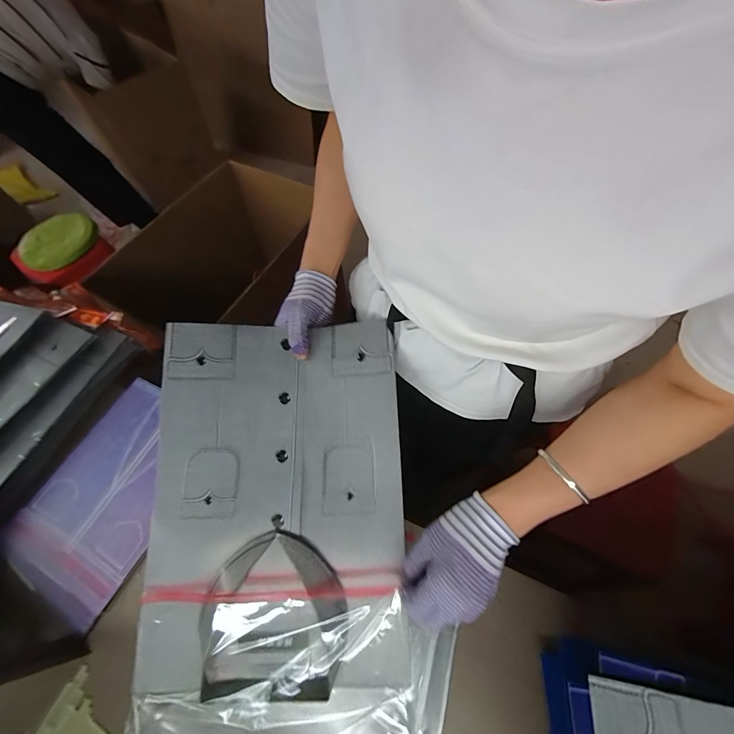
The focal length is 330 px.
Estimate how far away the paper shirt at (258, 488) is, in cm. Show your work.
Edges: (268, 328), (268, 701)
True size ≈ 41.7 cm
Size in pixels = 701 - 328 = 373 px
Distance = focal length · true size / size in pixels = 330 · 41.7 / 373 = 36.9 cm
